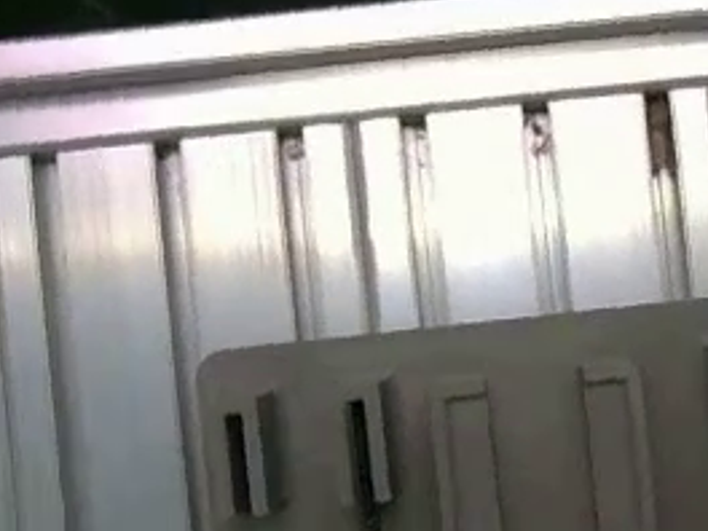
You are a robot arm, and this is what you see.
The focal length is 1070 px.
> Find the distance between the surface at (685, 331) and the tray located at (532, 433).
Approximately 57 mm
> Guess how far the surface at (701, 92) is from the lens.
Approximately 332 mm
> How far off is the surface at (68, 476) from whoever took this picture?
Approximately 352 mm
> What's the range from the camera to the surface at (500, 355)?
Approximately 326 mm
> Judge whether the surface at (685, 331) lies more than 230 mm away from the camera. Yes or no?
Yes
> Looking at this photo, what's the depth of the tray located at (532, 433)?
Approximately 323 mm
> distance camera the surface at (336, 352)
Approximately 334 mm
